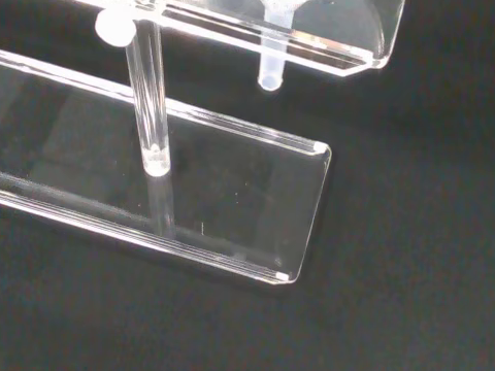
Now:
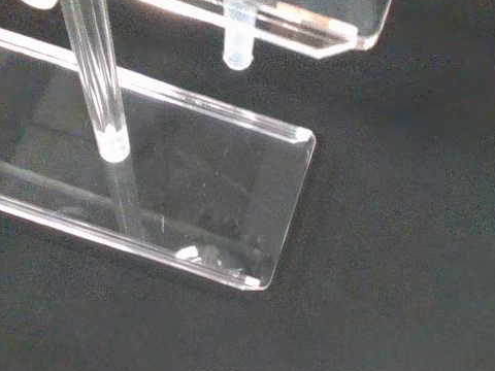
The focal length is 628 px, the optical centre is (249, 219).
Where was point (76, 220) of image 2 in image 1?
[126, 227]
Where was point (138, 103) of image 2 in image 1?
[174, 125]
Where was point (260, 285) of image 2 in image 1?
[289, 279]
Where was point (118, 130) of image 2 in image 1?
[161, 149]
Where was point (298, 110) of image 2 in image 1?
[315, 127]
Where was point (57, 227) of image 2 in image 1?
[109, 234]
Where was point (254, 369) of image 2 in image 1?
[287, 354]
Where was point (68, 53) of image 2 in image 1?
[111, 82]
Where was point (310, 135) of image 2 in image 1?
[327, 148]
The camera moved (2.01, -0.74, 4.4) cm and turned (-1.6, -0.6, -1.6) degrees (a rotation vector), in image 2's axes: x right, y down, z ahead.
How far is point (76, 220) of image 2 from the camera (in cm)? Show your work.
Same point in image 1: (126, 227)
Lens distortion: small
Corrected for the turn = (126, 227) rotated by (1.6, 0.6, 1.6) degrees = (133, 206)
Parallax in x = 133 - 76 = 57 px
Pixels from centre = 133 - 249 = -116 px
Depth = (focal length * move right - pixels from centre * move ahead) / parallax = (628 * 2.01 - (-116) * 4.4) / 57 = (1262.28 - (-510.4)) / 57 = 1772.68 / 57 = 31.1 cm
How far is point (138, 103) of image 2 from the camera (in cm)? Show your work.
Same point in image 1: (174, 125)
Lens distortion: small
Corrected for the turn = (174, 125) rotated by (1.6, 0.6, 1.6) degrees = (183, 105)
Parallax in x = 183 - 138 = 45 px
Pixels from centre = 183 - 249 = -66 px
Depth = (focal length * move right - pixels from centre * move ahead) / parallax = (628 * 2.01 - (-66) * 4.4) / 45 = (1262.28 - (-290.4)) / 45 = 1552.68 / 45 = 34.5 cm
